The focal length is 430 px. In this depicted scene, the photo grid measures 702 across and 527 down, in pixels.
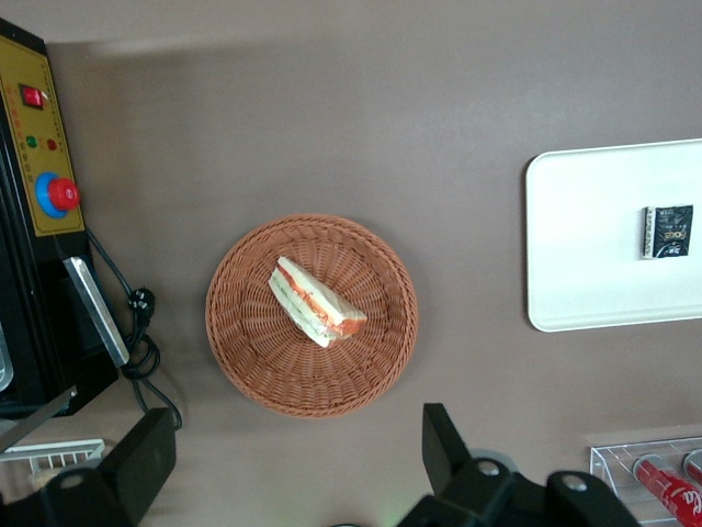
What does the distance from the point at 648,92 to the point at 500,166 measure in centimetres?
22.5

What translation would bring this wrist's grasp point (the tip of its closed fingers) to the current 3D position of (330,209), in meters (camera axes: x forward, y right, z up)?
(0.449, -0.022, 0.139)

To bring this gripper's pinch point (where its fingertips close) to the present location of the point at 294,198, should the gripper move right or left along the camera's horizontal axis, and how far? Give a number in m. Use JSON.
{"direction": "left", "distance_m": 0.073}

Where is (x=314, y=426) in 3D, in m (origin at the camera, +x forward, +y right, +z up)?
(0.674, -0.063, -0.249)

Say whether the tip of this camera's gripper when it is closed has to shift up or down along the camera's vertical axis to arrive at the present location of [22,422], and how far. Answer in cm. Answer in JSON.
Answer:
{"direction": "down", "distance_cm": 11.8}

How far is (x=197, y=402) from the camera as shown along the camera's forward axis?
0.66 metres

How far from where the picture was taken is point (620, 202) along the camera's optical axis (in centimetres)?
61.5

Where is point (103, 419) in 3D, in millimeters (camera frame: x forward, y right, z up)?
(665, -395, -237)

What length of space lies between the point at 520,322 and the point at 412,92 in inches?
14.66

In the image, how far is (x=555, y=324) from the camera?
646 mm

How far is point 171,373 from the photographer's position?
65.3 cm

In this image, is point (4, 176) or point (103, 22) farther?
point (103, 22)

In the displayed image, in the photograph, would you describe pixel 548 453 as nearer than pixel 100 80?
No

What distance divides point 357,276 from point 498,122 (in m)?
0.29

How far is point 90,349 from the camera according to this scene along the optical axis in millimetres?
574

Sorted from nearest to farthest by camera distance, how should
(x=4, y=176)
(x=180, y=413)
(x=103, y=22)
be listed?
(x=4, y=176) < (x=103, y=22) < (x=180, y=413)

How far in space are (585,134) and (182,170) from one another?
0.57 meters

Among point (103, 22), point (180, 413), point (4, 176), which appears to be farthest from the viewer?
point (180, 413)

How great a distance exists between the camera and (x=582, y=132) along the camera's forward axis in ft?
1.96

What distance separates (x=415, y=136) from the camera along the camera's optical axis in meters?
0.60

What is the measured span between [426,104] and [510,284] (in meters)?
0.29

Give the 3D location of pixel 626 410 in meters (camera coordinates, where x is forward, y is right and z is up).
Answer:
(0.675, 0.436, -0.225)

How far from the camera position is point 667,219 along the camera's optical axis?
598 millimetres

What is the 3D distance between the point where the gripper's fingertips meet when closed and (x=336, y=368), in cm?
48.8

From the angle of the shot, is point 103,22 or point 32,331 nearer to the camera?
point 32,331

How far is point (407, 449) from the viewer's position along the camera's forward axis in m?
0.68

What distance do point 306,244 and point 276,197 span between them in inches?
3.15
